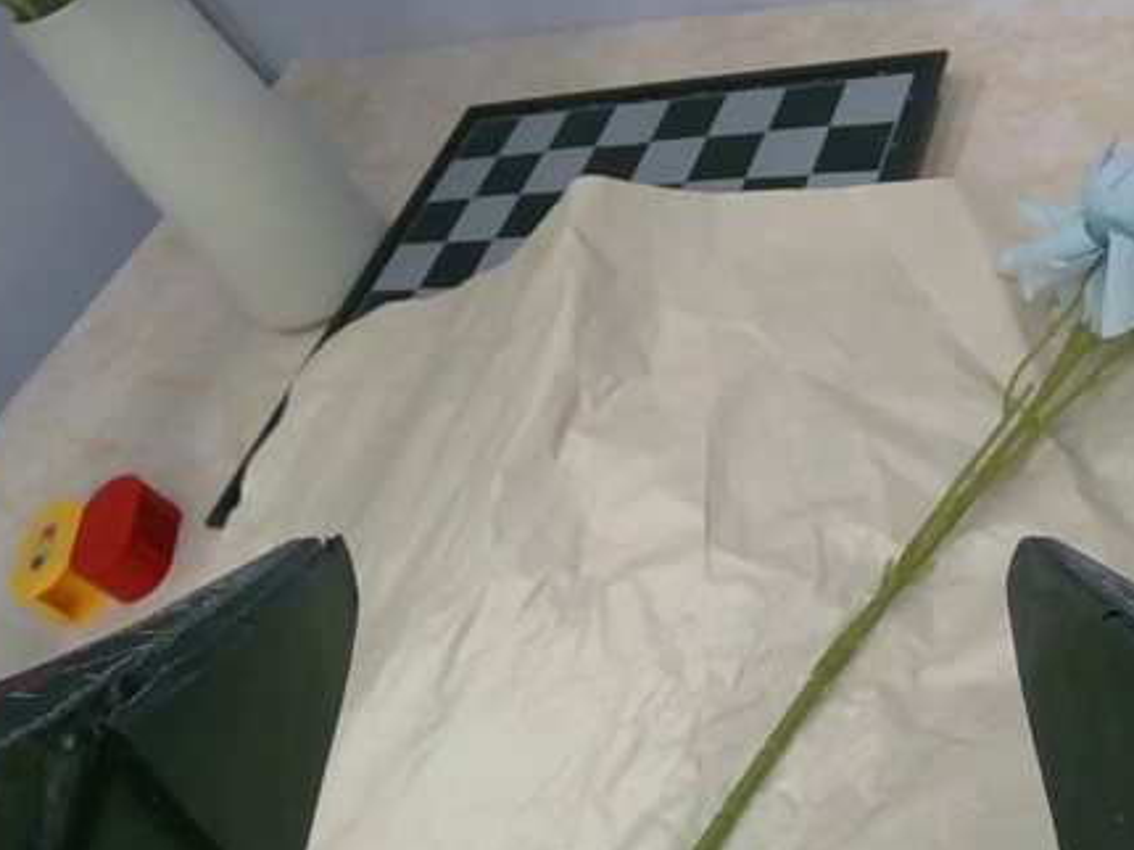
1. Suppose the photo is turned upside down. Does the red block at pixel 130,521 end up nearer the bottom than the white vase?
no
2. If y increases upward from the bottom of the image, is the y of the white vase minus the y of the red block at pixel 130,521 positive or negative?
positive
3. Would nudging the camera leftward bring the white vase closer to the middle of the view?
yes
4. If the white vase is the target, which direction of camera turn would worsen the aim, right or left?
right
